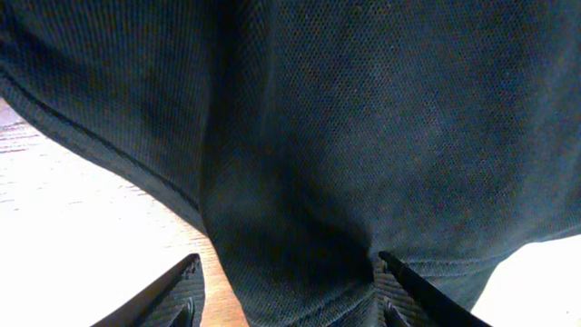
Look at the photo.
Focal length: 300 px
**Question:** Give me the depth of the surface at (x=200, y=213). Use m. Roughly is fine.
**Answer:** It's roughly 0.09 meters from the lens.

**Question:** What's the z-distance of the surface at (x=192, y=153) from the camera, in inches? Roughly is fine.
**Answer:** That's 3 inches.

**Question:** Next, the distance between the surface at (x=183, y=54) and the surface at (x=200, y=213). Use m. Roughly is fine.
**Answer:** Best guess: 0.05 meters.

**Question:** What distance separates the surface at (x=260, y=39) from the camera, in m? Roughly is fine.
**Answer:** Depth: 0.07 meters.

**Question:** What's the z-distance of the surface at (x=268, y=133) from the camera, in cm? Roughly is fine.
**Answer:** Depth: 8 centimeters.

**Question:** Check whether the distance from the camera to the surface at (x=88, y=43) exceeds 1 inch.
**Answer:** yes

